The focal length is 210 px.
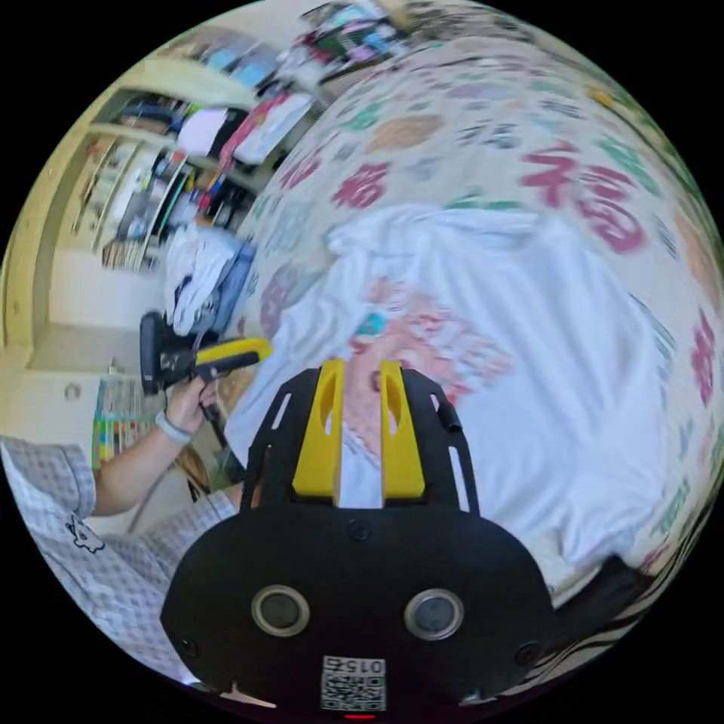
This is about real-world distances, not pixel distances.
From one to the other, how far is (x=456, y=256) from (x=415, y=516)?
0.811ft

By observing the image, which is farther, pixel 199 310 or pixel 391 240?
pixel 199 310

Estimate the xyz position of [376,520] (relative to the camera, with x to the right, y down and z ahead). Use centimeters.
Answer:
(0.3, 3.9, 4.6)

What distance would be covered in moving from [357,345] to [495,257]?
194 mm

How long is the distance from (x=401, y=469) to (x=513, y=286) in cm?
21.3

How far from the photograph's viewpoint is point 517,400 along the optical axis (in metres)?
0.170

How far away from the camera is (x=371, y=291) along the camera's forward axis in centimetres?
26.6

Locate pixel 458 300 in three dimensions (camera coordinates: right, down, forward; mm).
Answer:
(100, -71, 205)

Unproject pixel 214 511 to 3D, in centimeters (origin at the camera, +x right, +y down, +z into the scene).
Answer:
(-34.8, 33.3, 34.9)

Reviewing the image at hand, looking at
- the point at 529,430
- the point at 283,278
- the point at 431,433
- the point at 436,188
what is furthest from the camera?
the point at 283,278

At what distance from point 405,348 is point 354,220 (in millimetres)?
232

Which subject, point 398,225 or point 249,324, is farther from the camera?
point 249,324

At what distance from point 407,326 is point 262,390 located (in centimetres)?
30.3

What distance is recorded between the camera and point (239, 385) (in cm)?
43.9

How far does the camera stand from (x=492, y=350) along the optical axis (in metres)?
0.186

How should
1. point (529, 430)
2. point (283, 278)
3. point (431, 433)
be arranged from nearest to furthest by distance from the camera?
point (431, 433) → point (529, 430) → point (283, 278)

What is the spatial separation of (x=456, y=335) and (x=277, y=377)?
0.295 metres

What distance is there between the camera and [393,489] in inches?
2.33

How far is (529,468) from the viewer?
15.6cm

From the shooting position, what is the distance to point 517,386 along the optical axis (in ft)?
0.559

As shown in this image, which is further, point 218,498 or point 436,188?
point 218,498

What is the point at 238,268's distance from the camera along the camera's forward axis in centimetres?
42.8

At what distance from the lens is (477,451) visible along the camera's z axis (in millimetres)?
186
